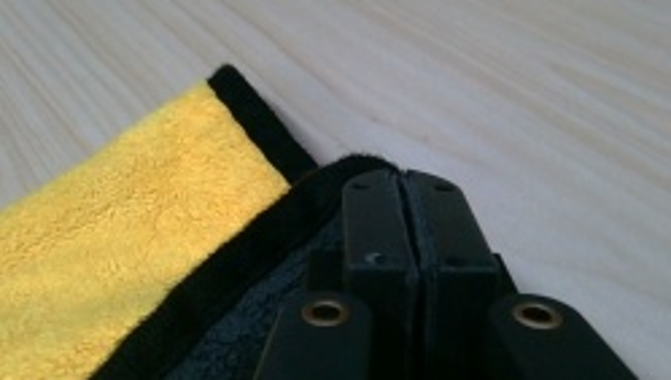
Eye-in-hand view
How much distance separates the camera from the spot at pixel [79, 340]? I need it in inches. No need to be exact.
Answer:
Estimated at 7 inches.
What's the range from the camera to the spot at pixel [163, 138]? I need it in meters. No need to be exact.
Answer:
It's about 0.20 meters away.
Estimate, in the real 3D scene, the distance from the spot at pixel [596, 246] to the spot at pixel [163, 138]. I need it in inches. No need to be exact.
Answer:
My estimate is 6 inches.
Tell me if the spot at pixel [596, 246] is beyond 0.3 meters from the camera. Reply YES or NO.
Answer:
NO
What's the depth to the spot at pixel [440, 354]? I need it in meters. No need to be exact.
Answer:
Roughly 0.08 meters.
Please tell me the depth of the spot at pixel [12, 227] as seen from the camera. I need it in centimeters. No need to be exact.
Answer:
20 centimeters from the camera.
